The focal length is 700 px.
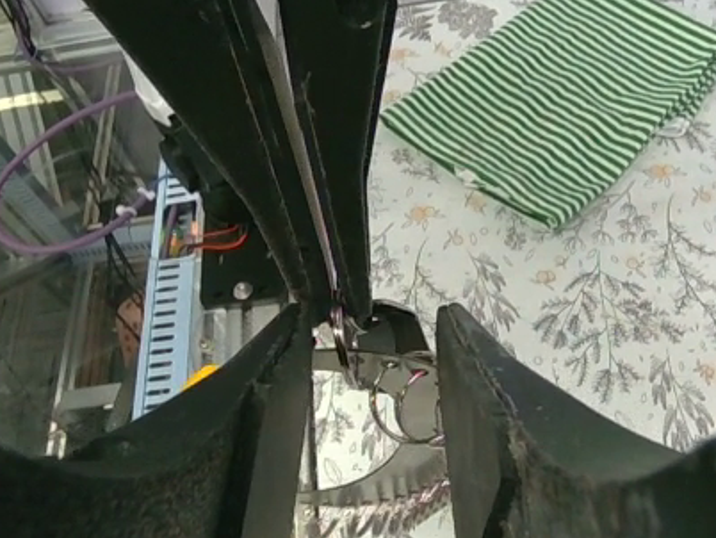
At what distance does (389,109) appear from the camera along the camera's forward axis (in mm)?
624

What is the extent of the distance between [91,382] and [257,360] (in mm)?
479

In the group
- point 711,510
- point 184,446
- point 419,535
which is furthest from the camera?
point 419,535

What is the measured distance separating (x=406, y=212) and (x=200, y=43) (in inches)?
18.89

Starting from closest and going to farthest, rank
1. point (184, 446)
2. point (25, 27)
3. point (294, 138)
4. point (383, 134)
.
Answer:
point (184, 446) → point (294, 138) → point (383, 134) → point (25, 27)

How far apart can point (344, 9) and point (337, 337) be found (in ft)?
0.259

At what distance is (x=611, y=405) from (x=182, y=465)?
45.7 cm

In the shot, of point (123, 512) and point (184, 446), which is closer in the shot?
point (123, 512)

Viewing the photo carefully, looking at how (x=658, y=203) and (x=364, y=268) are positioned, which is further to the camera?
(x=658, y=203)

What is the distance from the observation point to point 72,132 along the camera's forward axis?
68.7 centimetres

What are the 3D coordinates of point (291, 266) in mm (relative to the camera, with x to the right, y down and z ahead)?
(-14, -1, 144)

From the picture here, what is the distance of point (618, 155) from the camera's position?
0.566 metres

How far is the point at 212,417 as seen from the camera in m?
0.087

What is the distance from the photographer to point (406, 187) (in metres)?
0.593

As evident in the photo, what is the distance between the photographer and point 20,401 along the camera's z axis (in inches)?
21.39

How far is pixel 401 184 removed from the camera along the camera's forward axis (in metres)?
0.596

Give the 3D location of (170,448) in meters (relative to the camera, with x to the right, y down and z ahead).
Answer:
(-0.020, 0.019, 0.076)

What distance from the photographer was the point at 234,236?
1.883ft

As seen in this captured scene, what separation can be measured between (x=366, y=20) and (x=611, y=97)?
1.794ft

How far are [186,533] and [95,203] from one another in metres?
0.631

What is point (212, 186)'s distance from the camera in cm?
49.5

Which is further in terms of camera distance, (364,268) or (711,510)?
(364,268)

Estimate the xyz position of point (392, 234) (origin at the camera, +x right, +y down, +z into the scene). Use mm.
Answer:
(29, -29, 572)
